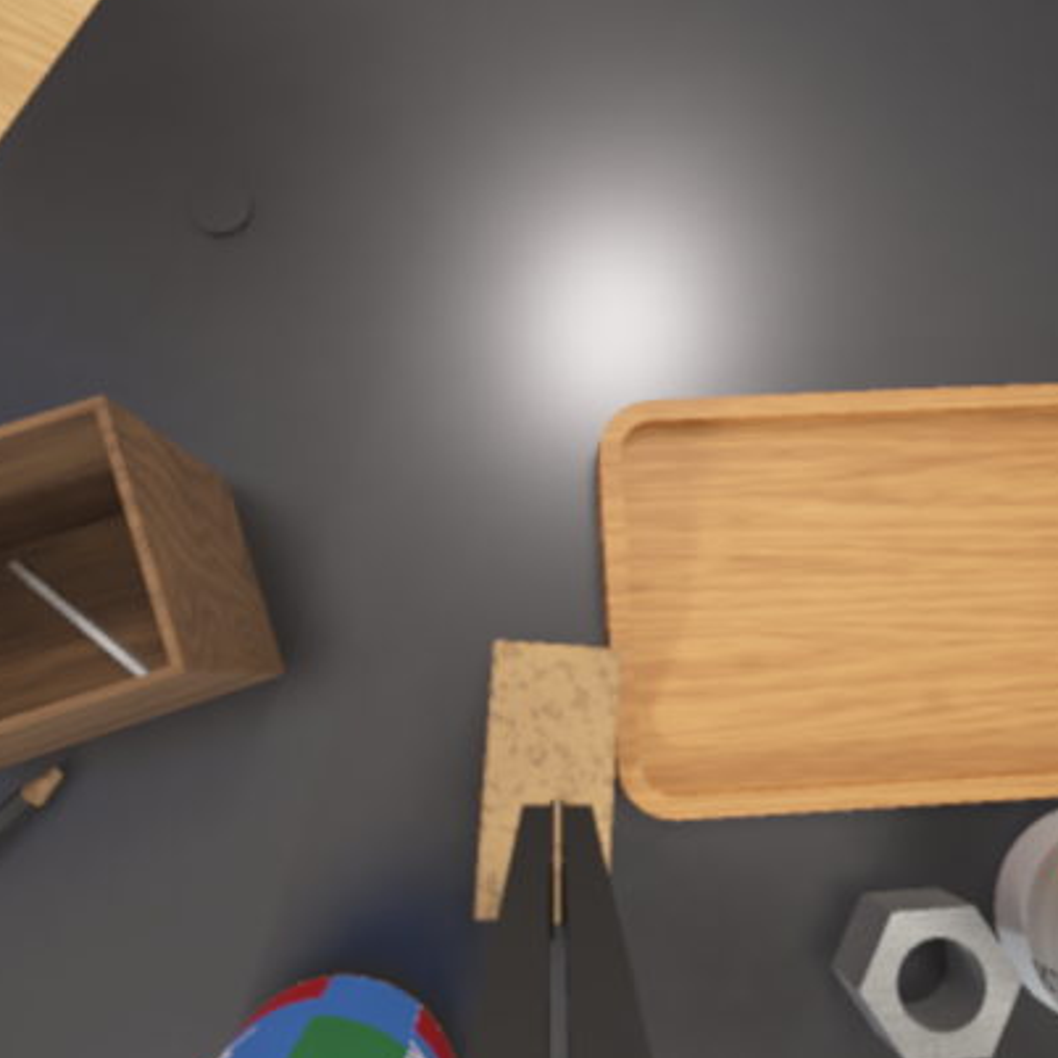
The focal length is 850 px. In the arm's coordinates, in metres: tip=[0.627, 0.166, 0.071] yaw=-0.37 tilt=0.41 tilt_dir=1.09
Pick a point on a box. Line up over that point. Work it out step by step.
Box: at (546, 748)
Where the gripper would land: (549, 805)
Error right in the picture ≈ 0.000 m
Error up in the picture ≈ 0.014 m
Picture right, in the arm's axes = (cos(yaw), sin(yaw)) = (cos(-0.37), sin(-0.37)) = (0.932, -0.362)
Picture up, in the arm's axes = (-sin(yaw), cos(yaw)) = (0.362, 0.932)
Move = error right * picture right + error up * picture up = 0.000 * (0.932, -0.362) + 0.014 * (0.362, 0.932) = (0.005, 0.013) m
Goal = tip + move = (0.627, 0.166) + (0.005, 0.013) = (0.632, 0.179) m
Length of the move = sqrt(0.005^2 + 0.013^2) = 0.014 m
Lined up before the move (within 0.02 m)? 0.014 < 0.02, so yes
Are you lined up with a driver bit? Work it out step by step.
Driver bit: at (80, 617)
Where the gripper would land: (549, 805)
Error right in the picture ≈ -0.130 m
Error up in the picture ≈ 0.047 m
Picture right, in the arm's axes = (cos(yaw), sin(yaw)) = (cos(-0.37), sin(-0.37)) = (0.932, -0.362)
Picture up, in the arm's axes = (-sin(yaw), cos(yaw)) = (0.362, 0.932)
Move = error right * picture right + error up * picture up = -0.130 * (0.932, -0.362) + 0.047 * (0.362, 0.932) = (-0.104, 0.091) m
Goal = tip + move = (0.627, 0.166) + (-0.104, 0.091) = (0.523, 0.257) m
Length of the move = sqrt((-0.104)^2 + 0.091^2) = 0.138 m
Lined up (within 0.02 m)? 0.138 >= 0.02, so no
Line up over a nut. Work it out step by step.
Nut: at (961, 990)
Where the gripper would land: (549, 805)
Error right in the picture ≈ 0.115 m
Error up in the picture ≈ -0.057 m
Picture right, in the arm's axes = (cos(yaw), sin(yaw)) = (cos(-0.37), sin(-0.37)) = (0.932, -0.362)
Picture up, in the arm's axes = (-sin(yaw), cos(yaw)) = (0.362, 0.932)
Move = error right * picture right + error up * picture up = 0.115 * (0.932, -0.362) + (-0.057) * (0.362, 0.932) = (0.087, -0.095) m
Goal = tip + move = (0.627, 0.166) + (0.087, -0.095) = (0.714, 0.071) m
Length of the move = sqrt(0.087^2 + (-0.095)^2) = 0.129 m
Lined up before the move (within 0.02 m)? 0.129 >= 0.02, so no
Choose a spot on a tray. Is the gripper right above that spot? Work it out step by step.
Tray: at (890, 598)
Where the gripper would land: (549, 805)
Error right in the picture ≈ 0.104 m
Error up in the picture ≈ 0.052 m
Picture right, in the arm's axes = (cos(yaw), sin(yaw)) = (cos(-0.37), sin(-0.37)) = (0.932, -0.362)
Picture up, in the arm's axes = (-sin(yaw), cos(yaw)) = (0.362, 0.932)
Move = error right * picture right + error up * picture up = 0.104 * (0.932, -0.362) + 0.052 * (0.362, 0.932) = (0.116, 0.011) m
Goal = tip + move = (0.627, 0.166) + (0.116, 0.011) = (0.743, 0.177) m
Length of the move = sqrt(0.116^2 + 0.011^2) = 0.117 m
Lined up (within 0.02 m)? 0.117 >= 0.02, so no
